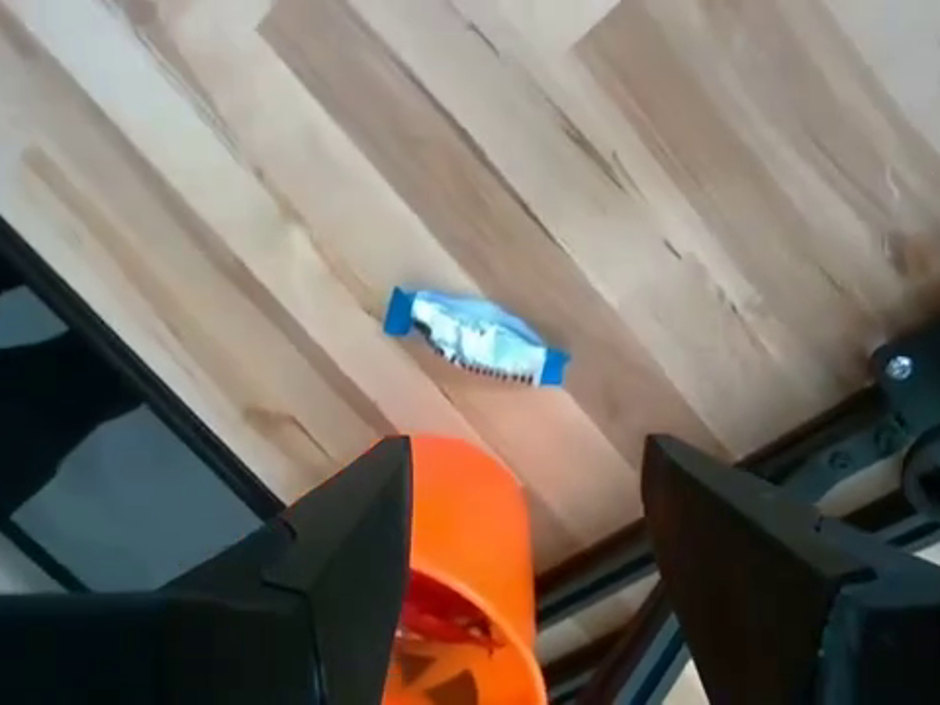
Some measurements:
[INFO] finger-to-blue candy at x=476, y=337 gap: 194 mm.
